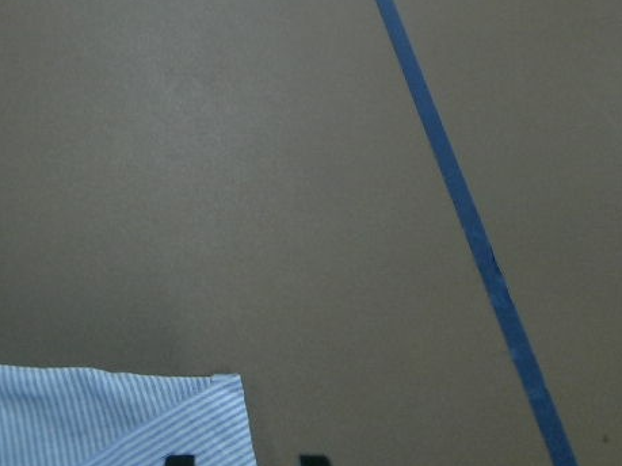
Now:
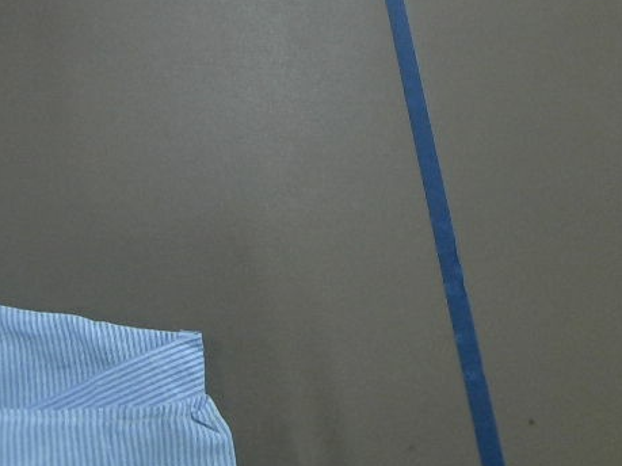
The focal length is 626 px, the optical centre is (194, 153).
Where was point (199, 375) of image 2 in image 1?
[244, 426]
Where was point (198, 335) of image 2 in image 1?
[236, 377]
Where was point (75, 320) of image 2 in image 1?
[89, 373]
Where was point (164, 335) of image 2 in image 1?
[196, 382]
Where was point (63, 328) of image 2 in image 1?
[76, 384]
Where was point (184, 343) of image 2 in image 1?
[222, 388]
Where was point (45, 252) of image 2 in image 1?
[45, 296]
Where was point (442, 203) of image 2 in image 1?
[472, 211]
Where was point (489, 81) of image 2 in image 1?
[495, 87]
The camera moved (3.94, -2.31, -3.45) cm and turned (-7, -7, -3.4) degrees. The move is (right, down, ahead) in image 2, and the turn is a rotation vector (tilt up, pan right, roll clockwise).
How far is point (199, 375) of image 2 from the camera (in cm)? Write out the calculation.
Same point in image 1: (244, 426)
Lens distortion: small
With the camera's turn undone = (244, 426) rotated by (7, 7, 3.4) degrees = (304, 347)
Shift in x = 304 - 199 = 105 px
Pixels from centre = 304 - 194 = 110 px
Depth = (focal length × move right - pixels from centre × move ahead) / shift = (626 × 3.94 - 110 × (-3.45)) / 105 = (2466.44 - (-379.5)) / 105 = 2845.94 / 105 = 27.1 cm
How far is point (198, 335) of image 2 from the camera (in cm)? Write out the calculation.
Same point in image 1: (236, 377)
Lens distortion: small
With the camera's turn undone = (236, 377) rotated by (7, 7, 3.4) degrees = (300, 301)
Shift in x = 300 - 198 = 102 px
Pixels from centre = 300 - 194 = 106 px
Depth = (focal length × move right - pixels from centre × move ahead) / shift = (626 × 3.94 - 106 × (-3.45)) / 102 = (2466.44 - (-365.7)) / 102 = 2832.14 / 102 = 27.8 cm
